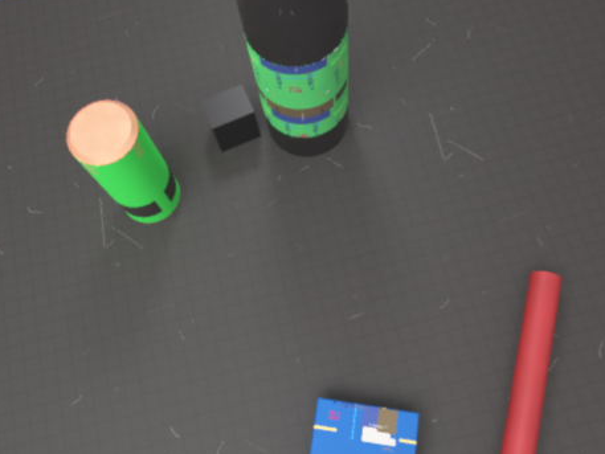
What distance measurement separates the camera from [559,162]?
58.1 centimetres

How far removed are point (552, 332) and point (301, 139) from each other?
0.258 metres

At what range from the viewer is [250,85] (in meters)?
0.628

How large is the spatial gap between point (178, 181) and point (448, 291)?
26.0 centimetres

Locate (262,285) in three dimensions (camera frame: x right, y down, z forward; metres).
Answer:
(-0.034, 0.050, 0.563)

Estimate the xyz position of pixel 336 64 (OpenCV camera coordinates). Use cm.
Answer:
(2.5, -12.0, 47.9)

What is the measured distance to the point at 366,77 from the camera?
62.2 cm

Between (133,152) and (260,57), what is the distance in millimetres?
115

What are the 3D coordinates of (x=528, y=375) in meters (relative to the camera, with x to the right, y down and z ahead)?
(0.172, 0.112, 0.500)

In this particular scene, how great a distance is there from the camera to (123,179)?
49.3cm

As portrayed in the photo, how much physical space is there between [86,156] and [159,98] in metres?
0.183

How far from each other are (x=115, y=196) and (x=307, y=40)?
0.682ft

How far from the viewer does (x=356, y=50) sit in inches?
24.90

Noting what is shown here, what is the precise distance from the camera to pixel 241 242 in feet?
1.892

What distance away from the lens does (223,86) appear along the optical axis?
0.630 meters

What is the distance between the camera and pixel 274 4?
16.07 inches

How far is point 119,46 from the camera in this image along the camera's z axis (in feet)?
2.141
